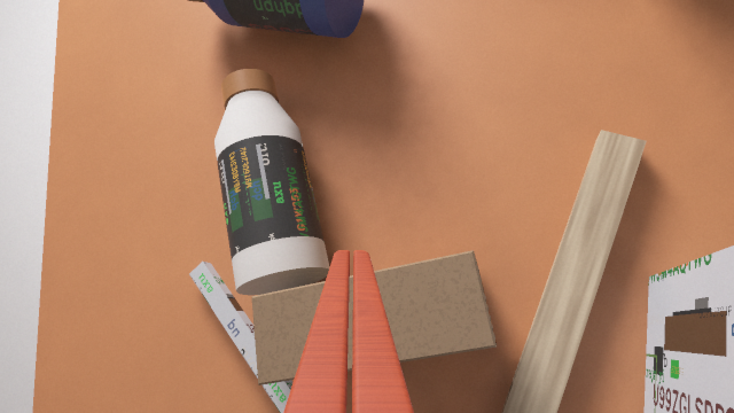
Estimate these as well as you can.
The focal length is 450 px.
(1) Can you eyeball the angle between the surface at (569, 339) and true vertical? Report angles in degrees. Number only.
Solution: 90
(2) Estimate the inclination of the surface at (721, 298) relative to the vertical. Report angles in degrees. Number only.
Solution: 0
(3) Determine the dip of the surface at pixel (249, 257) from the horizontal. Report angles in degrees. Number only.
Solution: 12
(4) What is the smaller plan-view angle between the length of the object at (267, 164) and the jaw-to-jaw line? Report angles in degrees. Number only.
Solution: 75
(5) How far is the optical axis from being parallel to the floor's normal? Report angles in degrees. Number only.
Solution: 22
